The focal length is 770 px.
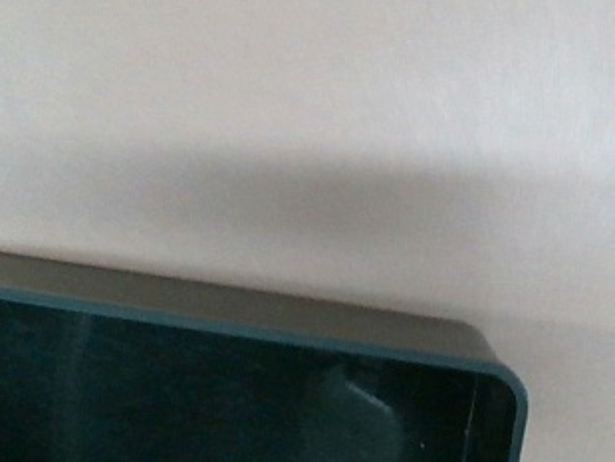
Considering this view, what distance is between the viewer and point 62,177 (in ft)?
1.162

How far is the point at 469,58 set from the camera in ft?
1.023

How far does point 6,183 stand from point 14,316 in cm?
6.0

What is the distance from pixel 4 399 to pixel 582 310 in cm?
26.4

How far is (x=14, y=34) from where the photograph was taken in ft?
1.151

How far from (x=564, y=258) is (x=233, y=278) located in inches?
5.65

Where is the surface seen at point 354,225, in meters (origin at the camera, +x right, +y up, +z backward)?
(0.021, 0.002, -0.329)

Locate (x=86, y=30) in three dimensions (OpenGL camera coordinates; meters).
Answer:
(-0.093, 0.085, -0.344)

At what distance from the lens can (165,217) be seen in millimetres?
347

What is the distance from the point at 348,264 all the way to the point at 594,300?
0.106m

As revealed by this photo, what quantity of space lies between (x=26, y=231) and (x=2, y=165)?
0.100ft

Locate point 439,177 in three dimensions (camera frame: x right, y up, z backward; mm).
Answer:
(56, 22, -320)

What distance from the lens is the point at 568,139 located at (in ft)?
1.007

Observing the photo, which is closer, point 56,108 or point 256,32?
point 256,32

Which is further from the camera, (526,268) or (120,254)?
(120,254)

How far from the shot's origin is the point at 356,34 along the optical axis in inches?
12.61

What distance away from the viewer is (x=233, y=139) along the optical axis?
336mm

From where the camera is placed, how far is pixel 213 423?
1.141ft

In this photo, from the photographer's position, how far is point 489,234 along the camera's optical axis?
0.318 metres

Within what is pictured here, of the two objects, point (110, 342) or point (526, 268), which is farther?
point (110, 342)

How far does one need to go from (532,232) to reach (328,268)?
8.9cm
